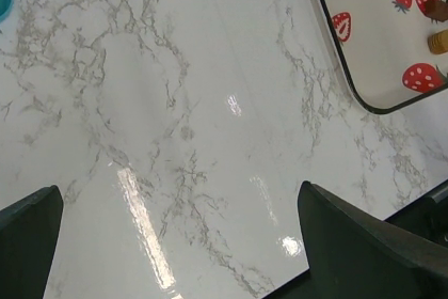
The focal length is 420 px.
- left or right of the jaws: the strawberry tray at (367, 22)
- right
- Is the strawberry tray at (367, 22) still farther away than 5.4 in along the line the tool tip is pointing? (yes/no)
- yes
